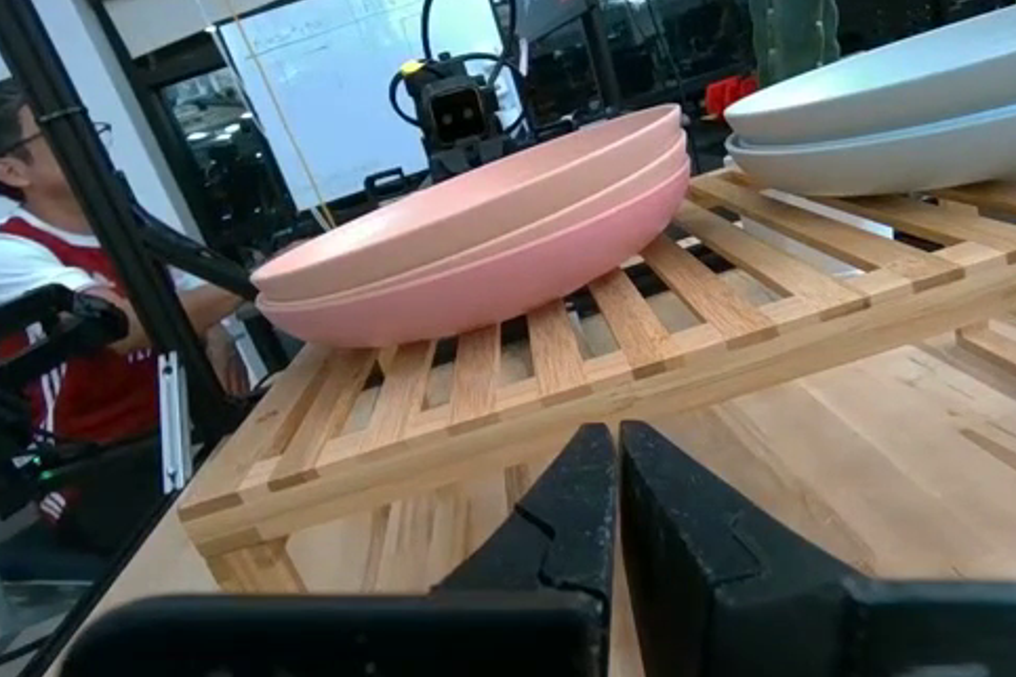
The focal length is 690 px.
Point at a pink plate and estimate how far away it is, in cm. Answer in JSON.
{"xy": [520, 188], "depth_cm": 21.1}
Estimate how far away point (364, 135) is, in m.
2.571
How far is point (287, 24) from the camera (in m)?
2.475
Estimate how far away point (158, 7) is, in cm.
273.2
